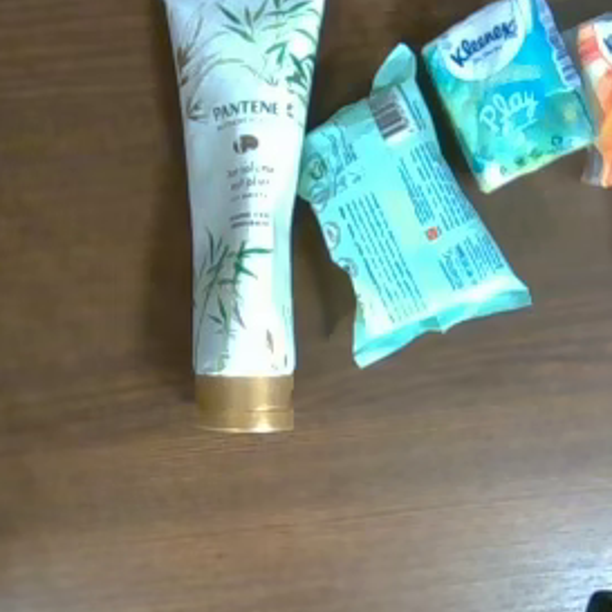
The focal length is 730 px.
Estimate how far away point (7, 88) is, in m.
0.35
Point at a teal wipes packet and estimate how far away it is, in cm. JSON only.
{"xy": [413, 247], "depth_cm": 32.8}
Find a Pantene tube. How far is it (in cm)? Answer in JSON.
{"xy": [245, 19], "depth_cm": 32.8}
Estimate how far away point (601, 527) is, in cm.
39.0
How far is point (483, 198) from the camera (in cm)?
36.4
